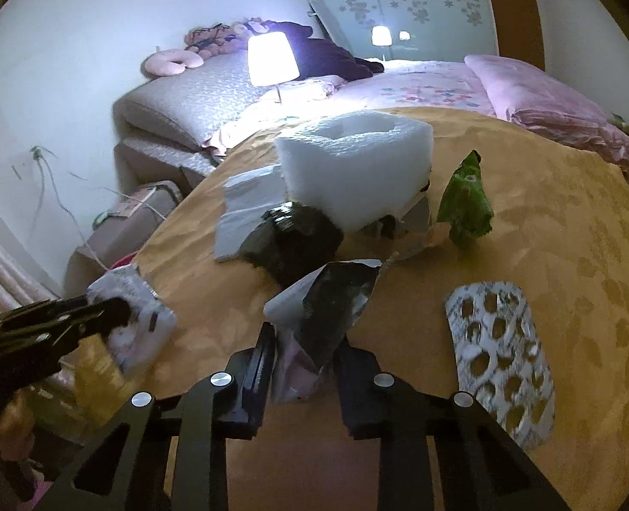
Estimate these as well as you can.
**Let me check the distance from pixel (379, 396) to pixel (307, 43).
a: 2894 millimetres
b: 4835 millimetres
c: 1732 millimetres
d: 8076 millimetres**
c

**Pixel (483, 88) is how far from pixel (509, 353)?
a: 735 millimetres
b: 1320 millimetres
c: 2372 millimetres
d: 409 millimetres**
b

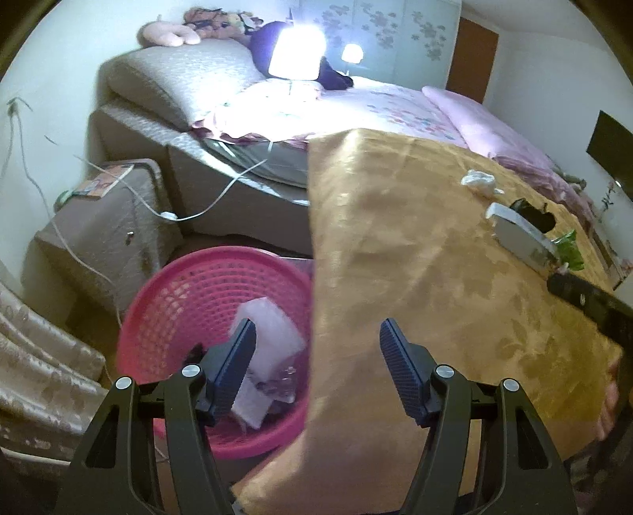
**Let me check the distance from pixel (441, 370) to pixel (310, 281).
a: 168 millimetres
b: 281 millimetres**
a

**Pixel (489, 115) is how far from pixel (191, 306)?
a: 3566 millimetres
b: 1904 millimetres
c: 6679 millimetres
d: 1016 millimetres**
b

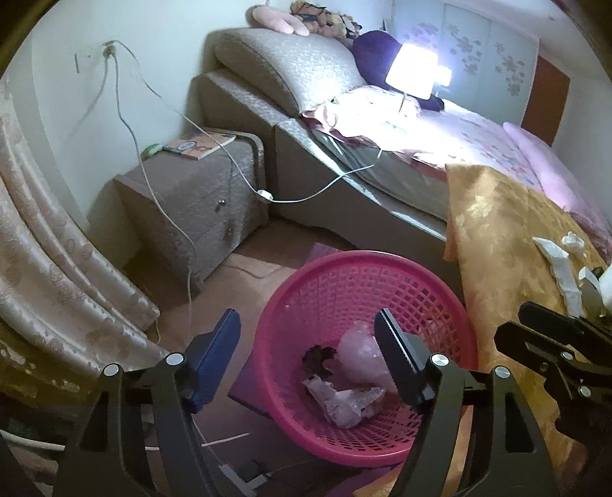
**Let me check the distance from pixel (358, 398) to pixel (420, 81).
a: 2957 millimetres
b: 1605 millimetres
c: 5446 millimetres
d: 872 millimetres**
d

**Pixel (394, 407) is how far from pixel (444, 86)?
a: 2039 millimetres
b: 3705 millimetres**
b

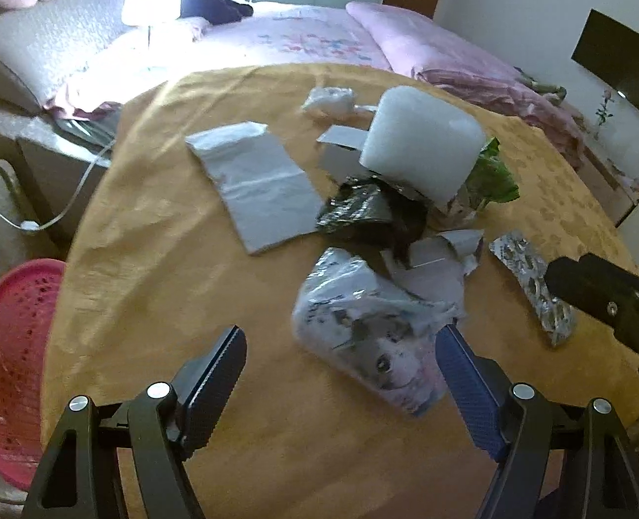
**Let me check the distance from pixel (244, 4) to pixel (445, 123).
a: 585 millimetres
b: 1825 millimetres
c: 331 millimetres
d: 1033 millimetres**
b

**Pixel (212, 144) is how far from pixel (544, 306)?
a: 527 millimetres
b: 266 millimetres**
b

